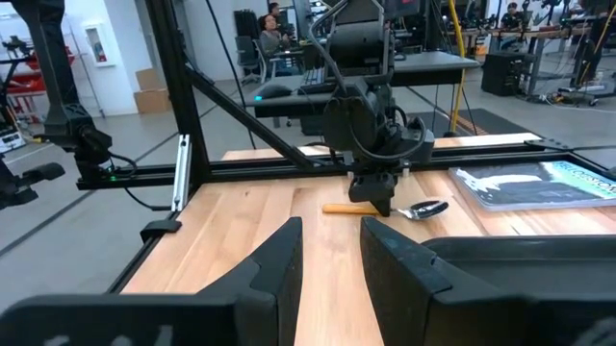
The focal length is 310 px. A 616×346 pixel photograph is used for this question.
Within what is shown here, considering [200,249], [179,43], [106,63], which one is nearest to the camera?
[200,249]

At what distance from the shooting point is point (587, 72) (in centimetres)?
359.0

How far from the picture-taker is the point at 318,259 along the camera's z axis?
404 millimetres

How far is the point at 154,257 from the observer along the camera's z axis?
43.5 centimetres

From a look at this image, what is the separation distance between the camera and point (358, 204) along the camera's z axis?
517mm

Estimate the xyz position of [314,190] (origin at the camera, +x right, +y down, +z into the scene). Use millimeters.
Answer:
(15, 30, 572)

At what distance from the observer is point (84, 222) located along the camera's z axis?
2131 mm

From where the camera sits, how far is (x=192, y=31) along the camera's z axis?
4.914m

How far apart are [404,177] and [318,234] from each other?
0.764ft

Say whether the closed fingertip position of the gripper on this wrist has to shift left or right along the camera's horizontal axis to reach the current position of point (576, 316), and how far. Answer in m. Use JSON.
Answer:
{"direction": "right", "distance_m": 0.020}

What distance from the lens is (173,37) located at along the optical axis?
526 mm

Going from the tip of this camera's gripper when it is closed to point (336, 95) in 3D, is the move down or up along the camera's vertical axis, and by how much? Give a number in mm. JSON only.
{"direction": "up", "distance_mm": 103}

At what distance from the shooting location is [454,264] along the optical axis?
37.6cm

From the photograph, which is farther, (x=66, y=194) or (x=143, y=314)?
(x=66, y=194)

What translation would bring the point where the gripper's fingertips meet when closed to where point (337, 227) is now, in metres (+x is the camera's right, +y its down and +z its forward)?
(0.036, 0.060, 0.355)

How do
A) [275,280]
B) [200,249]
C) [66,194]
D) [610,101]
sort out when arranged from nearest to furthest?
[275,280]
[200,249]
[66,194]
[610,101]

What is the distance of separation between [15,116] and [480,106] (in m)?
5.848

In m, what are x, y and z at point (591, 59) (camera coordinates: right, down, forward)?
(3.237, -1.311, 3.506)

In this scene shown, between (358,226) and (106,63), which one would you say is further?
(106,63)

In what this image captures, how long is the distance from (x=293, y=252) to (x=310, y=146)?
0.714 metres

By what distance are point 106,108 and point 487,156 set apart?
5.252 m

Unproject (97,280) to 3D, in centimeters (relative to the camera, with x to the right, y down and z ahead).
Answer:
(-107.1, 54.3, 158.8)

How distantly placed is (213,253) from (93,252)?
180.9 cm

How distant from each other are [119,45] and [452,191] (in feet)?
16.568

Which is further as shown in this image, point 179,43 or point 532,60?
point 532,60

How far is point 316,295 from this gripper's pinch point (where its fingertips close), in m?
0.267

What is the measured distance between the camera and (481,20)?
14.797 ft
